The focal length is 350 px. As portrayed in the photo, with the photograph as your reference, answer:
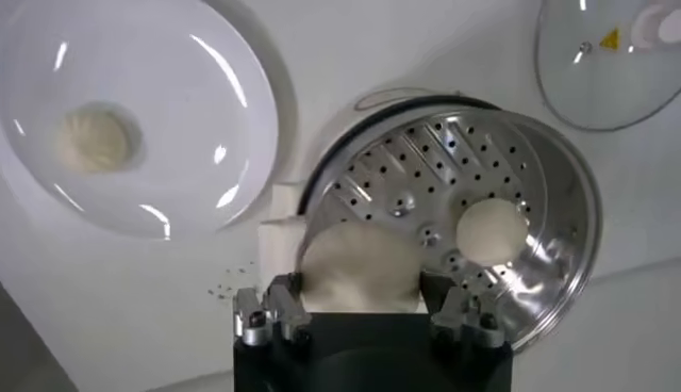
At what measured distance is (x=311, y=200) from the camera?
33.0cm

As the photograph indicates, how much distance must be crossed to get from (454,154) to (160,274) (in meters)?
0.460

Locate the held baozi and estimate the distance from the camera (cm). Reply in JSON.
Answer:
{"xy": [360, 266], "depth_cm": 22.7}

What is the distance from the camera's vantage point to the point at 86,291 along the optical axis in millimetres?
522

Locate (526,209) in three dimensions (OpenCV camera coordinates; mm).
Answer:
(212, 14, 404)

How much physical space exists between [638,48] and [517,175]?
31.5 cm

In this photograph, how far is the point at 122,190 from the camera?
0.470 m

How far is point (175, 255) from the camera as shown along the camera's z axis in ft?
1.711

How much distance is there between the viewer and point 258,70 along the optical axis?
41.5 cm

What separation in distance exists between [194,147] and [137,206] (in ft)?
0.388

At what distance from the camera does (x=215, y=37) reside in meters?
0.402

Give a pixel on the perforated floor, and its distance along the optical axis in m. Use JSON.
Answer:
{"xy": [394, 181], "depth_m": 0.369}

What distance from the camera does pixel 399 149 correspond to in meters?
0.355

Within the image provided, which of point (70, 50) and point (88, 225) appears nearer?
point (70, 50)

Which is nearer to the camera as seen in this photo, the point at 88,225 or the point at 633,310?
the point at 88,225

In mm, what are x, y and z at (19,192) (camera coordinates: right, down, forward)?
(-425, -7, 453)

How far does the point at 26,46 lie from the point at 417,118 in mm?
433

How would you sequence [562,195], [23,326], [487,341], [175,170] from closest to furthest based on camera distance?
1. [487,341]
2. [562,195]
3. [175,170]
4. [23,326]

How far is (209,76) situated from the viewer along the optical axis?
427 millimetres
